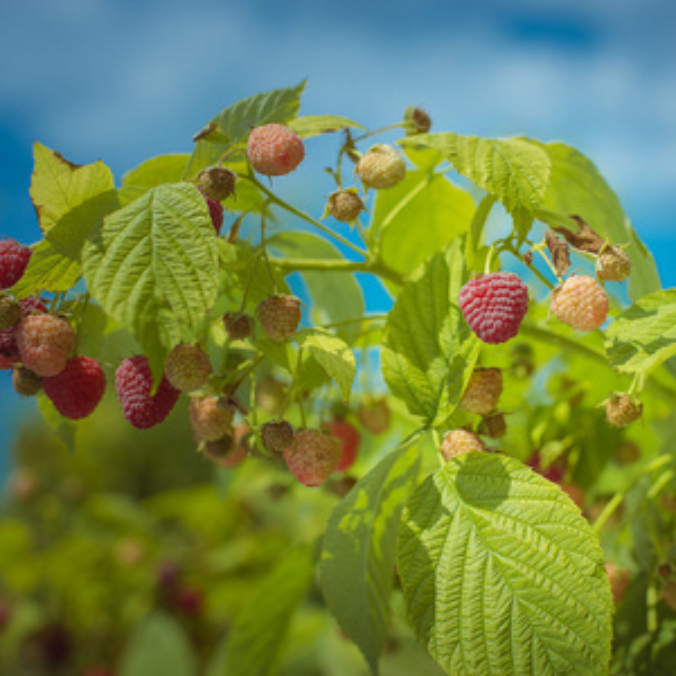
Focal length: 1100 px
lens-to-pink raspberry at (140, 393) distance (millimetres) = 364
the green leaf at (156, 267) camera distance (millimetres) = 328
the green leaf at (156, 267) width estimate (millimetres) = 40
